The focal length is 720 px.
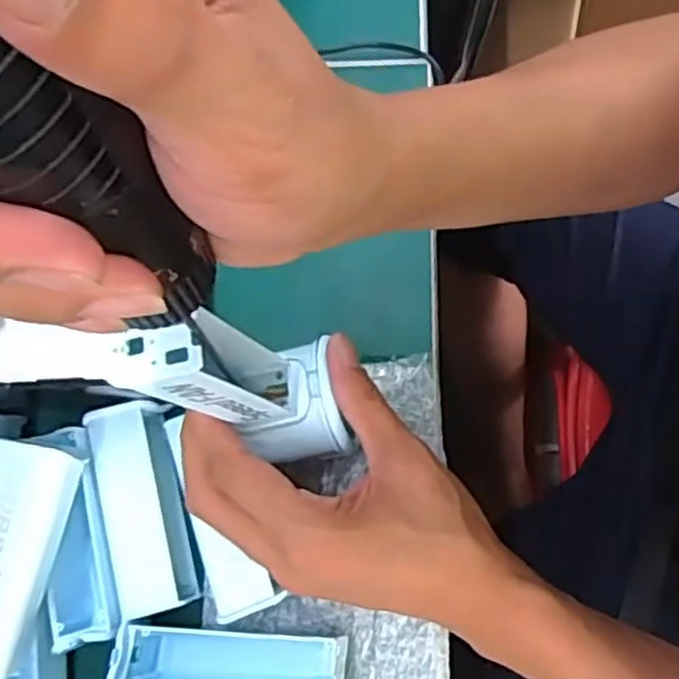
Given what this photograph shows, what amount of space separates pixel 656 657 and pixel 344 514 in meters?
0.169

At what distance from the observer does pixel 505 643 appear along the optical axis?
12.82 inches

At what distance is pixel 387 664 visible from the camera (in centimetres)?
36.1

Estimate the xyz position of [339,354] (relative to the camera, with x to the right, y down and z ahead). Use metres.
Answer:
(0.004, 0.007, 0.337)

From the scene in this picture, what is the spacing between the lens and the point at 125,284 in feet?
0.524

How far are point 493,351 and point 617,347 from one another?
0.852 ft

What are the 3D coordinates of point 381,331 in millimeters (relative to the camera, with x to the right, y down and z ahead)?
(26, -4, 390)

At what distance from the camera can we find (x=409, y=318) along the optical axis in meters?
0.389

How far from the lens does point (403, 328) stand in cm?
38.9

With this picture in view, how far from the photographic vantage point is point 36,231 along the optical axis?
0.458ft

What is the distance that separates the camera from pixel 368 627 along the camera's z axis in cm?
37.1

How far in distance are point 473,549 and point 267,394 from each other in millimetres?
115

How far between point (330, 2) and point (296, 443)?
0.304 metres

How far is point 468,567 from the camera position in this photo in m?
0.313

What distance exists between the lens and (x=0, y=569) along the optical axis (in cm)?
35.8

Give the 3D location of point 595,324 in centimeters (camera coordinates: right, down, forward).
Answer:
(22.8, -1.3, 60.3)
